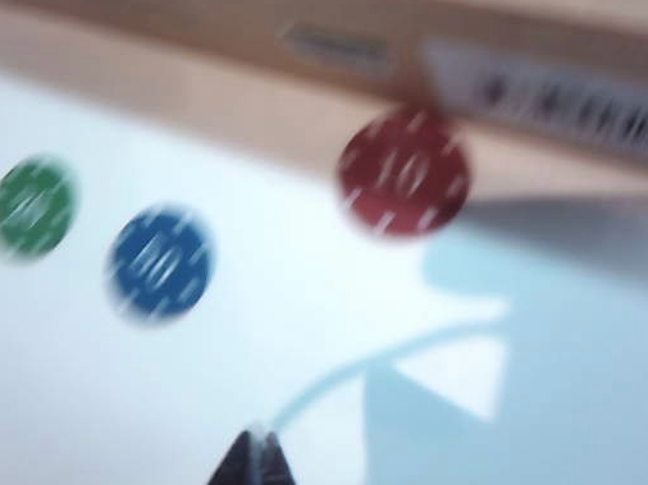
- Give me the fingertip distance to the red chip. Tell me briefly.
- approx 0.093 m
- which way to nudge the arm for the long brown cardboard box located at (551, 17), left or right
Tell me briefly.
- I'd say right.
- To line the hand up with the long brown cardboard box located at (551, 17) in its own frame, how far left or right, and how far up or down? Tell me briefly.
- Go 0.047 m right and 0.058 m up.
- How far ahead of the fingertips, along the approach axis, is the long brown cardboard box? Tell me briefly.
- 0.037 m forward.
